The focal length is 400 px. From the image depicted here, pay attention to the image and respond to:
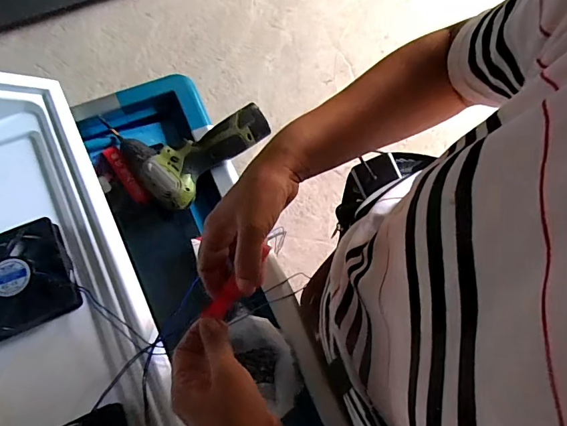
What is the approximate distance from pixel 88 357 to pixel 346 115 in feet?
1.32

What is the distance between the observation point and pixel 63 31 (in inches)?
63.69

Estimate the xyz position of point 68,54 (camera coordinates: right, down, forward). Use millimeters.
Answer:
(-857, -630, 1612)

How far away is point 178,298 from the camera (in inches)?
21.65

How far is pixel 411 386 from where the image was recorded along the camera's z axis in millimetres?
260

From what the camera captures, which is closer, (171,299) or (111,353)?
(111,353)

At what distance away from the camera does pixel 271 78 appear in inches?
66.37

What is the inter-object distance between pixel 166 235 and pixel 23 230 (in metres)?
0.17

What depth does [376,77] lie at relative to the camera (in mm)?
364

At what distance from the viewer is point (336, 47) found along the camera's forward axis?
5.720 ft

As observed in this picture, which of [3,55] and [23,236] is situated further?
[3,55]

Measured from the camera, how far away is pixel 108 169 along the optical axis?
597mm

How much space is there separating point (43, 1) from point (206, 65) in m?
0.65

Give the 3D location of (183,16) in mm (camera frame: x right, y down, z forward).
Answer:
(-417, -818, 1685)

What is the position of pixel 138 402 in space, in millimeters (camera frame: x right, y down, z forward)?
(-166, 216, 463)

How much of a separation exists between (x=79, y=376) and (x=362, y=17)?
5.895 ft

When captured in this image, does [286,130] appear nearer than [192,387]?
No

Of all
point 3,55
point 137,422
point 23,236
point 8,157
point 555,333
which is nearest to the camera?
point 555,333

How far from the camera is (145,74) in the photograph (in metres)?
1.62

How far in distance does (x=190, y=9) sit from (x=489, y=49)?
168.4 cm

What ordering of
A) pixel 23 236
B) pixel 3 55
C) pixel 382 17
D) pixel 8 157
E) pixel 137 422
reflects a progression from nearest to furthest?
pixel 137 422 → pixel 23 236 → pixel 8 157 → pixel 3 55 → pixel 382 17

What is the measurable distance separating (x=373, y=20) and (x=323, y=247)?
3.559ft

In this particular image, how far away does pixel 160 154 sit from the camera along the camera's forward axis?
57.5 centimetres
